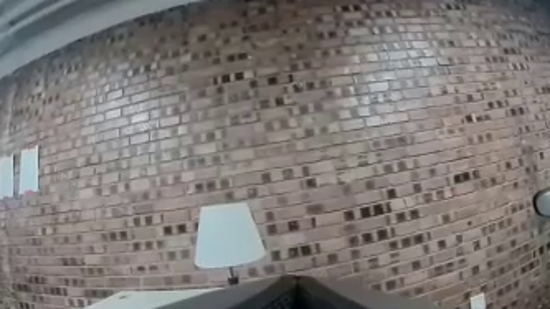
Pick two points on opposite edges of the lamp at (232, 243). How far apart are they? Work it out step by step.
Real size ≈ 18.4 cm
Edge pixels: (197, 243), (261, 243)
Size in pixels = 261 − 197 = 64 px
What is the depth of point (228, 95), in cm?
123.7
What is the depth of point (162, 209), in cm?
112.3
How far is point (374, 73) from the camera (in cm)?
126.7
